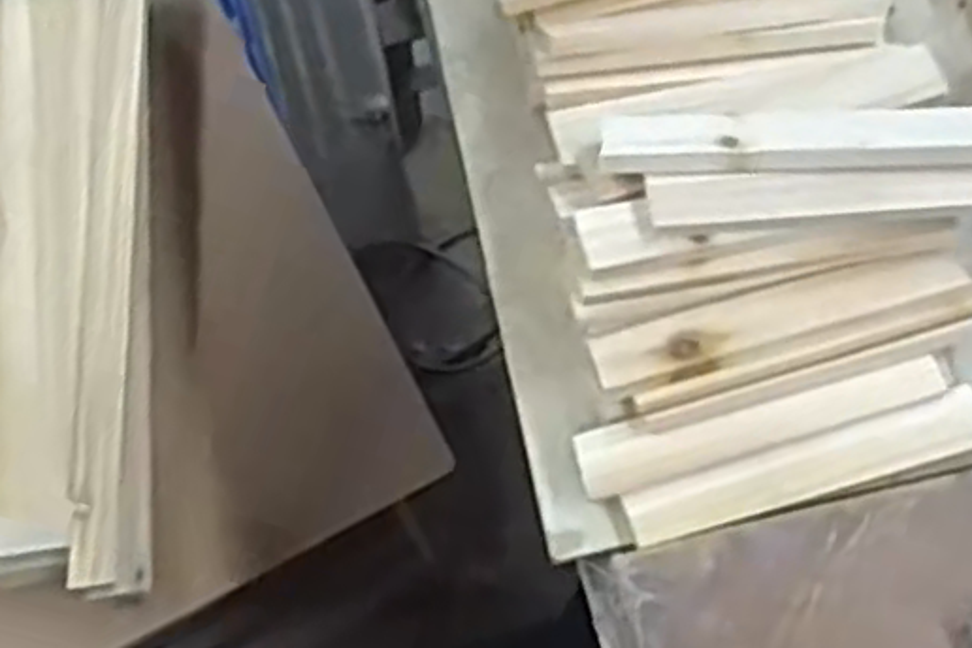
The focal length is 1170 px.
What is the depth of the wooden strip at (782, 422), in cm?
48.6
